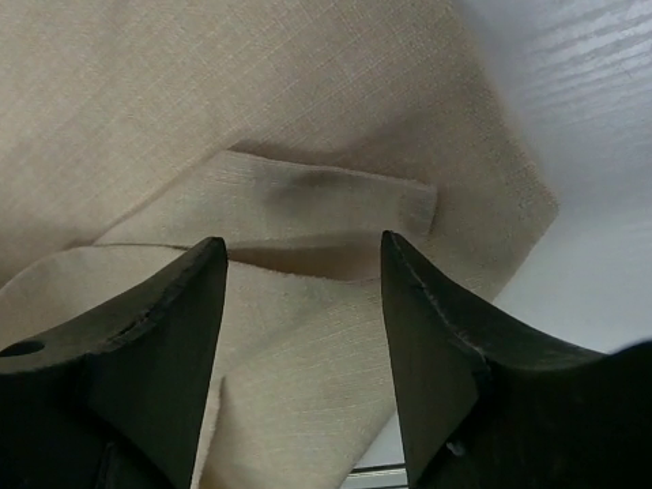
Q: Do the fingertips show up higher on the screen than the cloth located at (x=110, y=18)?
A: No.
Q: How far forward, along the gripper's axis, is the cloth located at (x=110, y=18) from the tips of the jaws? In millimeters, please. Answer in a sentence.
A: For the fingertips to be even with the cloth located at (x=110, y=18), the arm must advance 61mm.
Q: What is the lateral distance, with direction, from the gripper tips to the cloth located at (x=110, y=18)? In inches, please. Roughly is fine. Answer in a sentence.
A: The off-center distance of the cloth located at (x=110, y=18) from the gripper centerline is 2in to the left.
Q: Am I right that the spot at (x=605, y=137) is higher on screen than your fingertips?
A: Yes.
